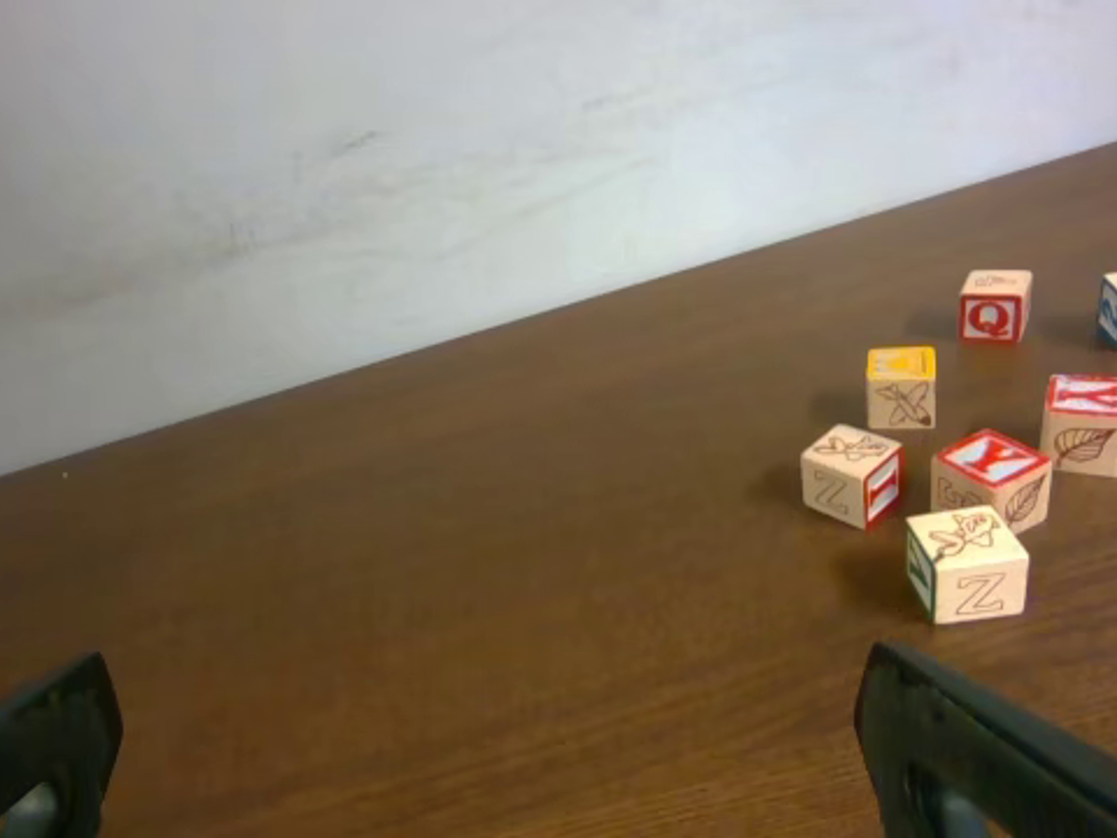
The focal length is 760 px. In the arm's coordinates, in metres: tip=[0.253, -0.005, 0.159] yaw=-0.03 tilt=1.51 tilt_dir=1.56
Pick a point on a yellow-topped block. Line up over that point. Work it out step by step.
Yellow-topped block: at (901, 382)
Going straight down, the gripper lands: below the image
Gap right in the image ≈ 0.170 m
Gap up in the image ≈ 0.262 m
Image right, in the arm's axes = (cos(yaw), sin(yaw)) = (cos(-0.03), sin(-0.03)) = (1.000, -0.030)
Image up, in the arm's axes = (-sin(yaw), cos(yaw)) = (0.030, 1.000)
Move = gap right × image right + gap up × image up = 0.170 × (1.000, -0.030) + 0.262 × (0.030, 1.000) = (0.178, 0.257) m
New position = tip + move = (0.253, -0.005) + (0.178, 0.257) = (0.431, 0.252) m
Length of the move = √(0.178² + 0.257²) = 0.313 m
Lined up already (within 0.02 m)? 0.313 ≥ 0.02, so no
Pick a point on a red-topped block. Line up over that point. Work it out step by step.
Red-topped block: at (990, 476)
Going straight down, the gripper lands: below the image
Gap right in the image ≈ 0.168 m
Gap up in the image ≈ 0.181 m
Image right, in the arm's axes = (cos(yaw), sin(yaw)) = (cos(-0.03), sin(-0.03)) = (1.000, -0.030)
Image up, in the arm's axes = (-sin(yaw), cos(yaw)) = (0.030, 1.000)
Move = gap right × image right + gap up × image up = 0.168 × (1.000, -0.030) + 0.181 × (0.030, 1.000) = (0.173, 0.176) m
New position = tip + move = (0.253, -0.005) + (0.173, 0.176) = (0.426, 0.171) m
Length of the move = √(0.173² + 0.176²) = 0.247 m
Lined up already (within 0.02 m)? 0.247 ≥ 0.02, so no
